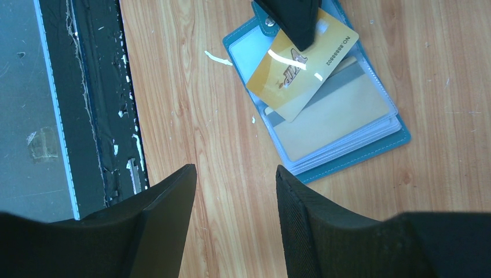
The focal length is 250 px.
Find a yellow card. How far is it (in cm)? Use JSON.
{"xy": [290, 75], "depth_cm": 20.9}
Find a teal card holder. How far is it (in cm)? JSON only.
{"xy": [394, 140], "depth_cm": 19.9}
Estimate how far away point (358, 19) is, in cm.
20.7
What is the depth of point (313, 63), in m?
0.200
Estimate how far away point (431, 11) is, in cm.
19.0
